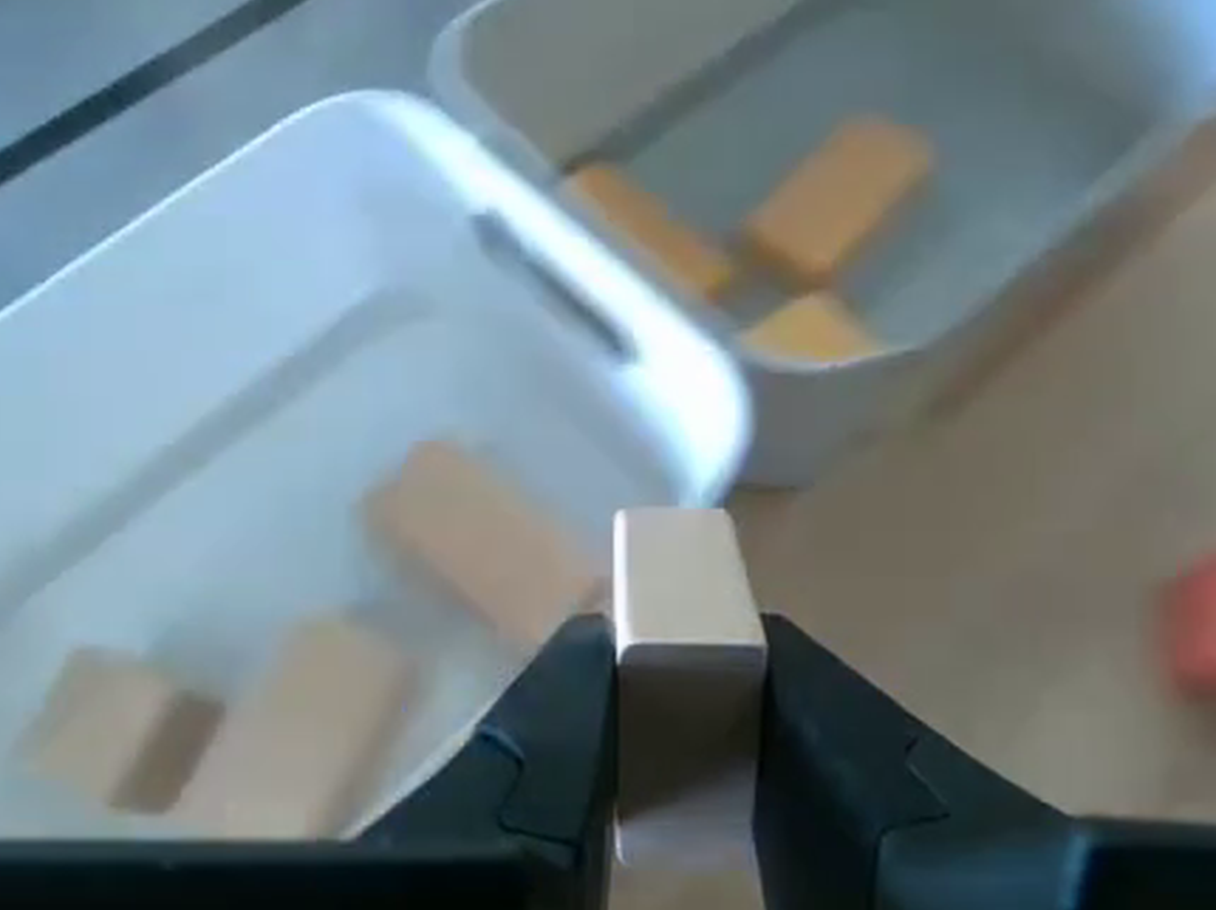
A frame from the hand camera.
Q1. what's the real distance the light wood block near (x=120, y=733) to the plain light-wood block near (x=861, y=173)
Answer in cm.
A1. 26.3

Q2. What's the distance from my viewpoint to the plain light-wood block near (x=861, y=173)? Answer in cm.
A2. 28.8

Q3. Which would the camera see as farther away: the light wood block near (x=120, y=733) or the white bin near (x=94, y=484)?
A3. white bin

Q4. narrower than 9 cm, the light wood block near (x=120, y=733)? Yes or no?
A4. Yes

